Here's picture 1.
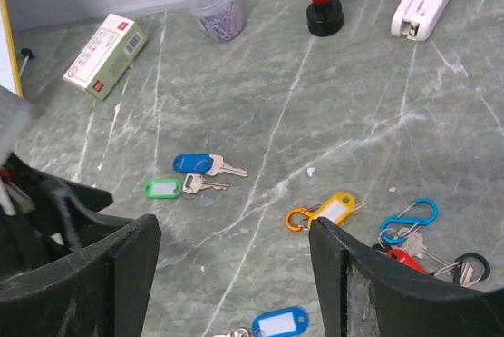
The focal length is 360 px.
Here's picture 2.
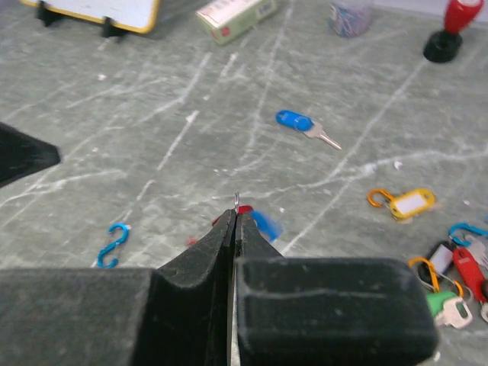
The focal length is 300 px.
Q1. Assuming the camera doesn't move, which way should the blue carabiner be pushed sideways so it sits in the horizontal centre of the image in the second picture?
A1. Right.

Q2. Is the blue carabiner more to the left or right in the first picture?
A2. Right.

